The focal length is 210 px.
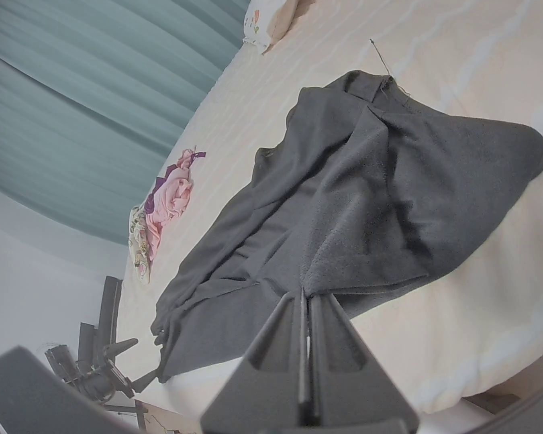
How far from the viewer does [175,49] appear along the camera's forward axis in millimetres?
1132

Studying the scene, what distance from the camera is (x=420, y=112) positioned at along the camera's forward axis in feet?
0.424

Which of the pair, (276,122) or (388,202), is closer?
(388,202)

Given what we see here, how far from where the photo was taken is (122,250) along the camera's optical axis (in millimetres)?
2438

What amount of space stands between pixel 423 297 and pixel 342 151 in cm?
12.2

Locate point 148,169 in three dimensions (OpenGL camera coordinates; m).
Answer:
(-1.176, 0.410, -1.819)

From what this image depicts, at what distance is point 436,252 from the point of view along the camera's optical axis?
9.5 centimetres

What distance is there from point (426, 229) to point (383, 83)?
0.503 ft

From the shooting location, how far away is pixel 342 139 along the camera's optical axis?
6.89 inches

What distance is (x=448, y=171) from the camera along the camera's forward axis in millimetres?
98

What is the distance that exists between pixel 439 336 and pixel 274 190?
0.639 ft

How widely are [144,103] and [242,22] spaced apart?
3.196ft

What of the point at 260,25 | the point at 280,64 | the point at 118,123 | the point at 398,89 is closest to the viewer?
the point at 398,89

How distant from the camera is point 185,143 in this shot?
0.989m

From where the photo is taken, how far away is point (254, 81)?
49.0cm

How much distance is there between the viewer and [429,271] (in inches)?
3.89

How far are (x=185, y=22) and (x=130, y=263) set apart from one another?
1.623 metres

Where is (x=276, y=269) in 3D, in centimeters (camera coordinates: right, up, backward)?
(0.4, -4.8, -19.0)

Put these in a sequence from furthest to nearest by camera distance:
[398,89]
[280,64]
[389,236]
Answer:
[280,64] > [398,89] > [389,236]

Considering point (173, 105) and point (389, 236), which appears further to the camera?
point (173, 105)

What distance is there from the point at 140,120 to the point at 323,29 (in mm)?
1707

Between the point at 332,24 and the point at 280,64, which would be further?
the point at 280,64

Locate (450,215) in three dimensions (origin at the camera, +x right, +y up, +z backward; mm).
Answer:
(101, -3, -93)
